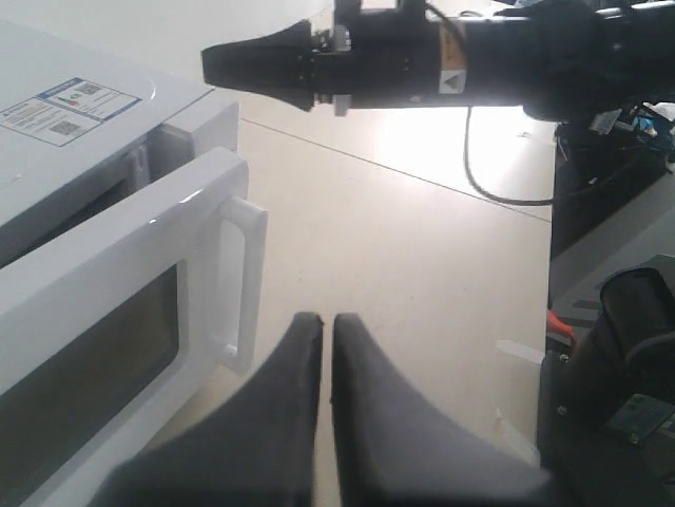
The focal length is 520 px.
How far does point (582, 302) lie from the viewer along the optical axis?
1376mm

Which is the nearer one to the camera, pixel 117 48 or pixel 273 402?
pixel 273 402

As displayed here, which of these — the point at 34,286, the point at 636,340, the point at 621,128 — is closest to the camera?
the point at 34,286

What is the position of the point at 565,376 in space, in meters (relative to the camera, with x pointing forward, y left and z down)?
(0.552, -0.243, 0.154)

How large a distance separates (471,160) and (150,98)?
67.2 cm

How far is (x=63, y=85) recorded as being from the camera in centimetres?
42.0

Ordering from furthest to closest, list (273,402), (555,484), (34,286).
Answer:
(34,286) → (273,402) → (555,484)

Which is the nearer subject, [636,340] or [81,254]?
[81,254]

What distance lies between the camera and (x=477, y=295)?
68.8 centimetres

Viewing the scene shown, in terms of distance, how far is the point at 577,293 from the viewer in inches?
54.70

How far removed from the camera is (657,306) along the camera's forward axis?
0.438 m

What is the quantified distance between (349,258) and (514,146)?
0.495m

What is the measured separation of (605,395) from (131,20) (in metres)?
0.768

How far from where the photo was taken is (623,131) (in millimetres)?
1140

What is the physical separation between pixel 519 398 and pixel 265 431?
570 mm

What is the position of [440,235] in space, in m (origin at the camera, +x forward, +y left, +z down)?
(0.776, -0.157, 0.007)

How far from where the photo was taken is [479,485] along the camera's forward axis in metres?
0.050

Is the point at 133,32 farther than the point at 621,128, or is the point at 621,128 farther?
the point at 621,128

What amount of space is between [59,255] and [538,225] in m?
0.726

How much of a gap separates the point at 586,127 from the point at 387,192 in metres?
0.503

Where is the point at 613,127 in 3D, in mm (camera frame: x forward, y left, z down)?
(1130, -599, -221)

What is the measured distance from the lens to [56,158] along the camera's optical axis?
13.68 inches

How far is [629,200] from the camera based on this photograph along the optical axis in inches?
50.74
